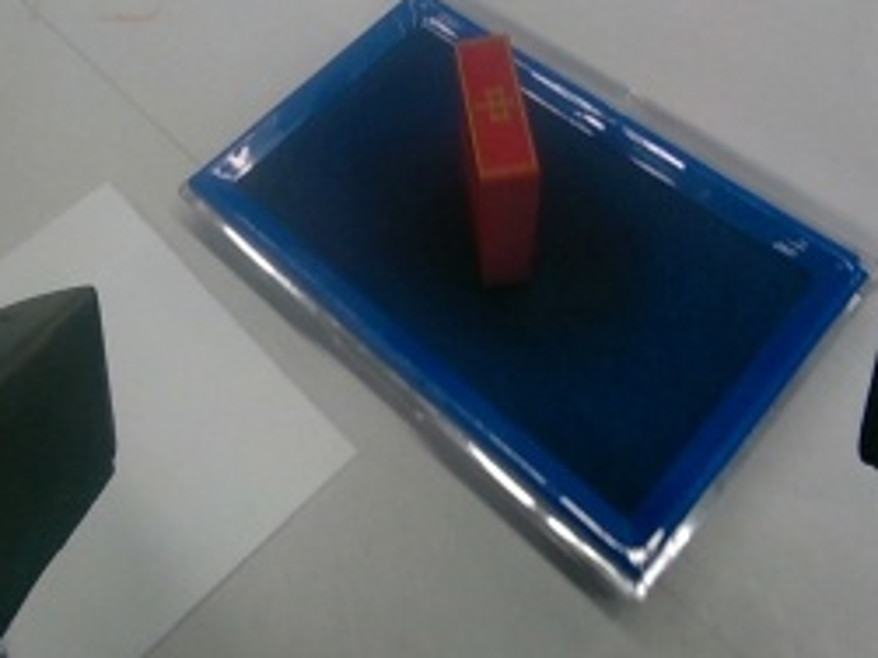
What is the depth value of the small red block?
128 mm
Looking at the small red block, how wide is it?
12 mm
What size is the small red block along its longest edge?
50 mm
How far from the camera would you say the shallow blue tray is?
145 mm
